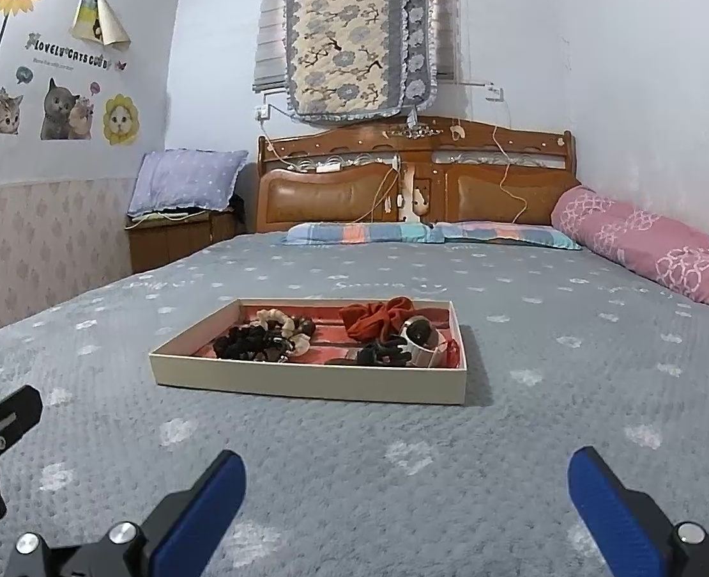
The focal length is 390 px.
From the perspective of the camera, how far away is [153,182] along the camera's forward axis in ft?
6.536

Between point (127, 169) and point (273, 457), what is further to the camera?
point (127, 169)

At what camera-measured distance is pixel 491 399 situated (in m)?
0.336

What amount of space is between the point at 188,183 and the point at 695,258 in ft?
7.228

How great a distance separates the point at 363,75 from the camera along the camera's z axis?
78.06 inches

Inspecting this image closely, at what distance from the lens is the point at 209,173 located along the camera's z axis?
1.987 m

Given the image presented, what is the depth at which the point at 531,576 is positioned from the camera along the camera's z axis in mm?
143

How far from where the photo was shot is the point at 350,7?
74.76 inches

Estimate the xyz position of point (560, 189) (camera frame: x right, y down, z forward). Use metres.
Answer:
(1.061, -0.550, 1.830)

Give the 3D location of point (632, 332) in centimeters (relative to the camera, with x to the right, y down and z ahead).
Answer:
(41.1, 5.5, 48.0)

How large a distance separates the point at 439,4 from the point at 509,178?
1.170 meters

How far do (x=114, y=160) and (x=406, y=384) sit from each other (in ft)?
7.259

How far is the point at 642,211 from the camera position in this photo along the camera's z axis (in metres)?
1.213

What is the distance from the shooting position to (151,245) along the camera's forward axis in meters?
1.995

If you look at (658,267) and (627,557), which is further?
(658,267)

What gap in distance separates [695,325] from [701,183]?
2.486 ft

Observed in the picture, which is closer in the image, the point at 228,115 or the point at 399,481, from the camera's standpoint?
the point at 399,481
